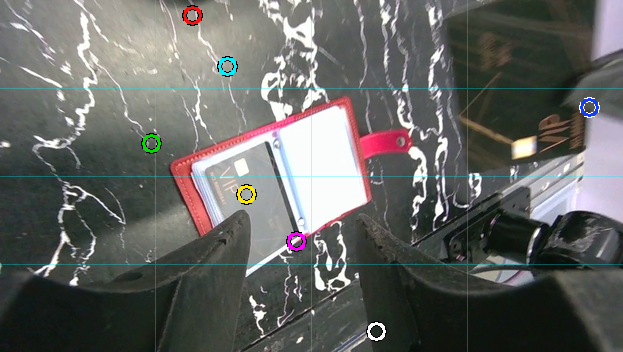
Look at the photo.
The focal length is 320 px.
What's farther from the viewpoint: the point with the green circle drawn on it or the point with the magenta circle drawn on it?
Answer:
The point with the magenta circle drawn on it is deeper.
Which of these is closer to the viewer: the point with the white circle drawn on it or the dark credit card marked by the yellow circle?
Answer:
The point with the white circle drawn on it is nearer the lens.
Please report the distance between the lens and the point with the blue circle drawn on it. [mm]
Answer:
The point with the blue circle drawn on it sits about 134 mm away.
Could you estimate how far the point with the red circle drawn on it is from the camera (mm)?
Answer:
The depth is 207 mm.
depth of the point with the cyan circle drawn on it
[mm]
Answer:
Its depth is about 225 mm.
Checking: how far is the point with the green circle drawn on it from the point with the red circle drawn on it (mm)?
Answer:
About 88 mm, straight-line.
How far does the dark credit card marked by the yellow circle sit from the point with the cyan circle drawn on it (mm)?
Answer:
It's about 92 mm.
